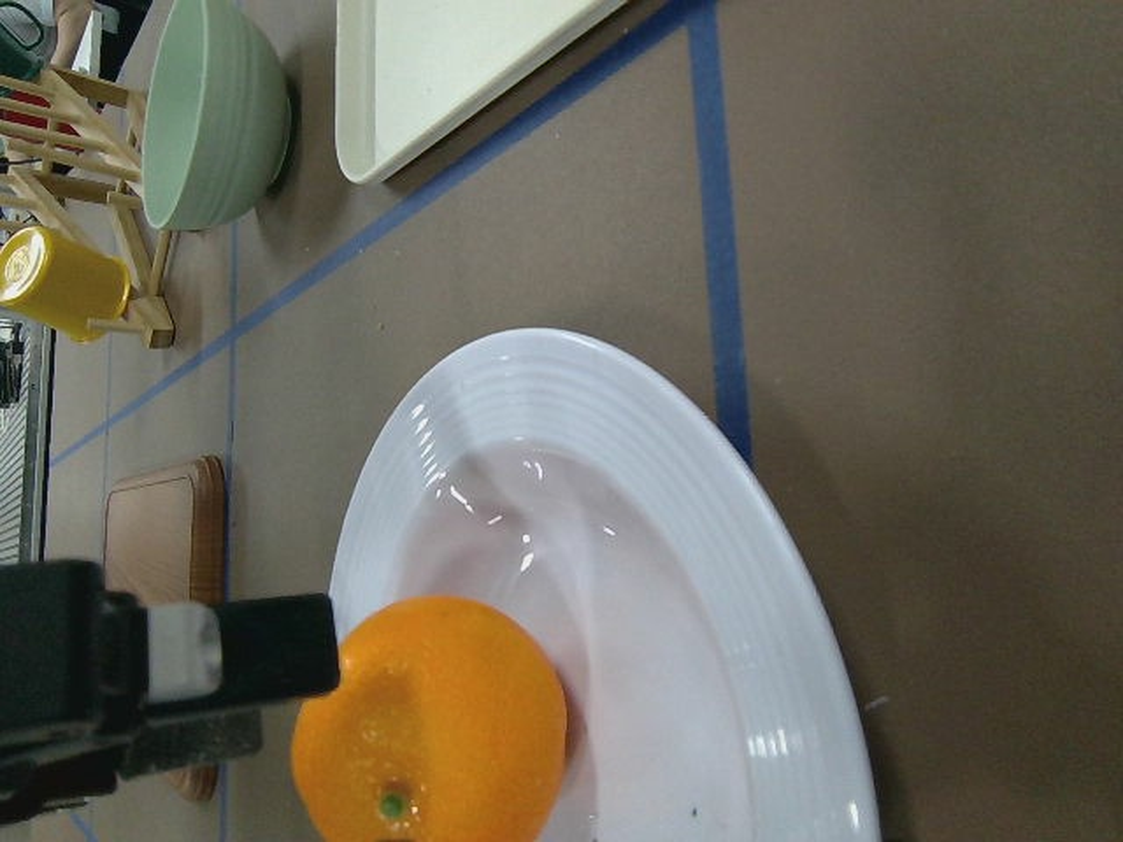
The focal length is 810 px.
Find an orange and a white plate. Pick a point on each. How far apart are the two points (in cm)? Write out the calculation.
Orange: at (434, 744), depth ≈ 20.6 cm
White plate: at (544, 481), depth ≈ 22.3 cm
Offset across the image ≈ 7.2 cm
Depth offset = 22.3 − 20.6 = 1.7 cm
Distance = √(offset across the image² + depth offset²) = √(7.2² + 1.7²) = 7.4 cm
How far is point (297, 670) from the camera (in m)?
0.198
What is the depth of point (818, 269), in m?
0.186
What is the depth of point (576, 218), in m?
0.256
